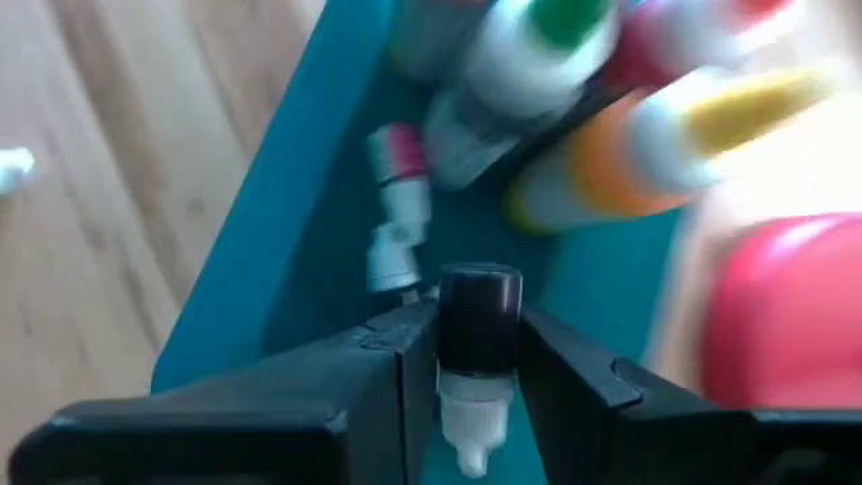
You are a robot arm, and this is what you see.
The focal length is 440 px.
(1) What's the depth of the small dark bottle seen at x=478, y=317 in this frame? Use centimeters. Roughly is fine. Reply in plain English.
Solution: The estimated depth of the small dark bottle seen at x=478, y=317 from the camera is 9 centimeters.
